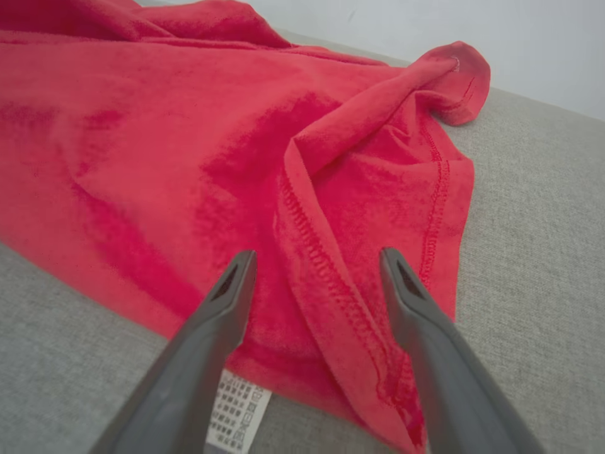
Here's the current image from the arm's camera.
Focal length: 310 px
Prompt: Could you estimate how far the hem at pixel (316,253) is from the camera (inches)?
Response: About 4.6 in.

Prompt: What's the depth to the point at (43,178) (inches)?
Response: 6.3 in or so.

Prompt: Measure the straight-line distance from the point at (458,197) to the hem at pixel (316,253). Give it in inches.
Response: About 3.6 in.

Prompt: how much further is the point at (449,245) than the point at (65,329) from the cam
Give it in inches.
Response: The point at (449,245) is 1.0 in farther back.

Prompt: What's the as-the-crow-flies distance from the point at (147,183) to the point at (65,329) (inches)?
Response: roughly 2.7 in

